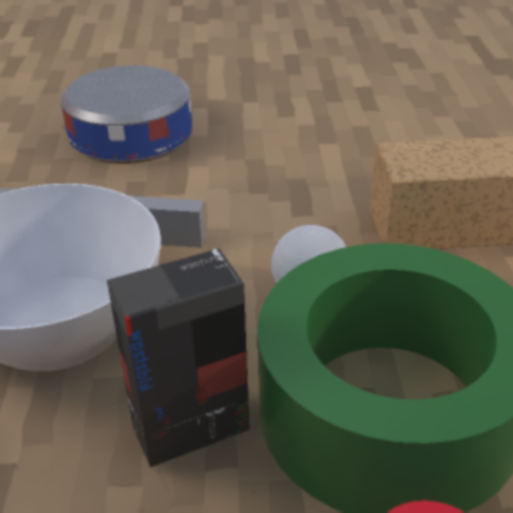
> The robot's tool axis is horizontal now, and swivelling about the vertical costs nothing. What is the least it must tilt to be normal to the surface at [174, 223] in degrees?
~0°
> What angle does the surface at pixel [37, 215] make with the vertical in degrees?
~20°
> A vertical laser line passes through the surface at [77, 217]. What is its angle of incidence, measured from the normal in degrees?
~69°
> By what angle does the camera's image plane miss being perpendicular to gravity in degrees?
~53°
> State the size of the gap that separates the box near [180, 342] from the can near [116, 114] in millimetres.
~210 millimeters
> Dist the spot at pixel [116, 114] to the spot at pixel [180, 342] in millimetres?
~245 millimeters
